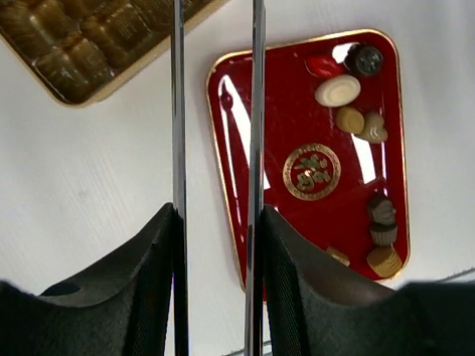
- In an upside-down mirrored copy of this picture, flipped only top to bottom, which half holds the tan heart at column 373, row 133: right or left?
[A] right
[B] left
- A
- To retreat from the tan heart, should a gripper at the image's centre head left or right in the picture?
[A] left
[B] right
- A
